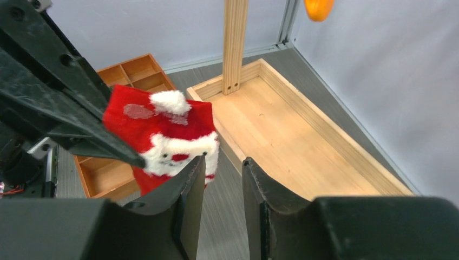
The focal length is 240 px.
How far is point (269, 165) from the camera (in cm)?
51.4
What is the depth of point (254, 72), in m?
0.657
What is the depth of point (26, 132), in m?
0.174
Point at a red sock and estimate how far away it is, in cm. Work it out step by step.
Location: (163, 123)
Opposite edges: (124, 141), (214, 125)
Size in pixels = sqrt((214 - 124)^2 + (141 - 125)^2) = 91 px
Actual size: about 6.1 cm
Distance = focal length * actual size / size in pixels = 240 * 6.1 / 91 = 16.1 cm
